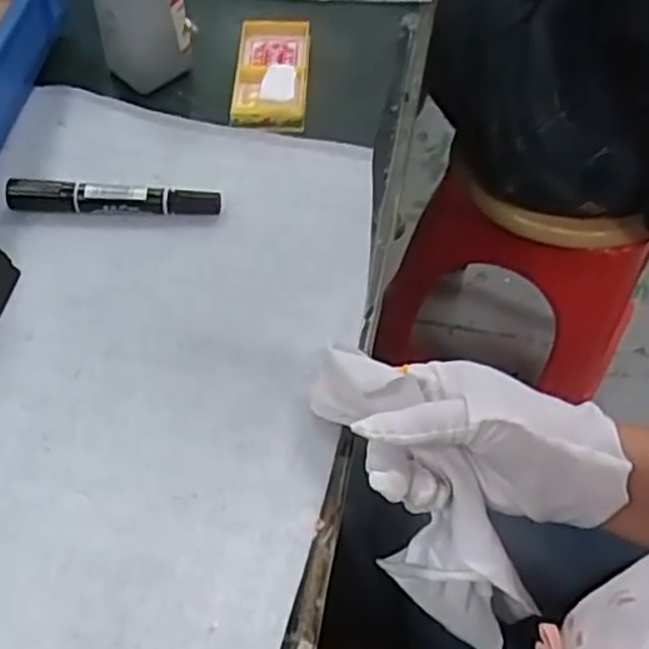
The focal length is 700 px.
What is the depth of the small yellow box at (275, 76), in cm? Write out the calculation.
Opposite edges: (271, 20), (271, 129)
Physical size across the view ≈ 8.4 cm
Size in the image = 129 - 20 = 109 px
Depth = focal length × physical size / size in the image = 700 × 8.4 / 109 = 53.9 cm
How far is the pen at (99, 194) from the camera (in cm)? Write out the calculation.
Opposite edges: (4, 194), (221, 205)
Physical size across the view ≈ 14.6 cm
Size in the image = √((221 - 4)² + (205 - 194)²) = 217 px
Depth = focal length × physical size / size in the image = 700 × 14.6 / 217 = 47.1 cm
